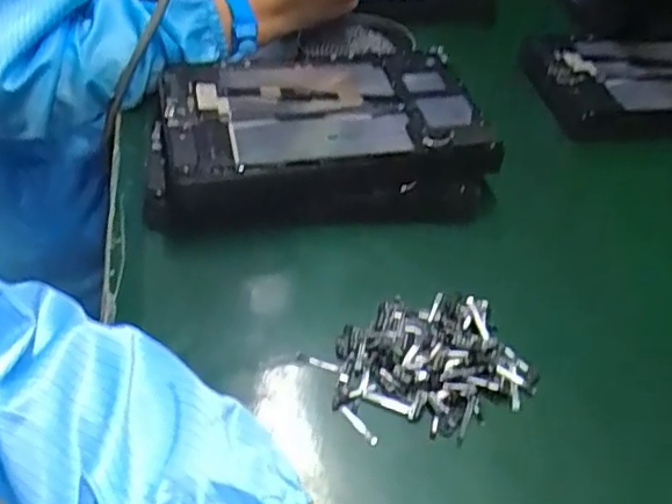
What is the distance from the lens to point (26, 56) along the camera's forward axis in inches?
21.86

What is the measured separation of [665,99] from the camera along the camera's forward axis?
686 mm

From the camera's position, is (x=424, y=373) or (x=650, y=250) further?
(x=650, y=250)

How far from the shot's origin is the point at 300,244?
0.492 metres

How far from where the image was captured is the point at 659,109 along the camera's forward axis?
67.7 centimetres

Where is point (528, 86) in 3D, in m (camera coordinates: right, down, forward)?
(0.197, -0.169, 0.729)

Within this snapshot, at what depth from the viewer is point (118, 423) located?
30.6 centimetres

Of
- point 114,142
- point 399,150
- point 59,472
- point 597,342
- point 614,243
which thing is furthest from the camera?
point 597,342

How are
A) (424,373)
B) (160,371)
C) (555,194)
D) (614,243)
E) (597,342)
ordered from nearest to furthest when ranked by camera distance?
1. (160,371)
2. (424,373)
3. (555,194)
4. (614,243)
5. (597,342)

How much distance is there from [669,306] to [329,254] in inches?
24.67

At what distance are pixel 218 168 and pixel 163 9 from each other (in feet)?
0.619

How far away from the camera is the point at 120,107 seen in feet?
2.018

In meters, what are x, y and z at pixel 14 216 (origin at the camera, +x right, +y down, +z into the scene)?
(-0.355, -0.039, 0.766)

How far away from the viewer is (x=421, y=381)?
415 millimetres

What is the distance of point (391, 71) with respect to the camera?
593mm

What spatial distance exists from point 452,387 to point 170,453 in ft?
0.584

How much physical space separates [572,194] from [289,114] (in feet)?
1.293

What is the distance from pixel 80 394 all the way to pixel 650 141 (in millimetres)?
612

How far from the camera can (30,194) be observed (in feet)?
2.508

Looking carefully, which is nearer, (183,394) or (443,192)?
(183,394)

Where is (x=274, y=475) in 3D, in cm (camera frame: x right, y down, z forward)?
(-2.8, 10.2, 32.0)

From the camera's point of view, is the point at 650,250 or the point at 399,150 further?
the point at 650,250

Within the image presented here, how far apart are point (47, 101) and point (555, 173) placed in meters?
0.505
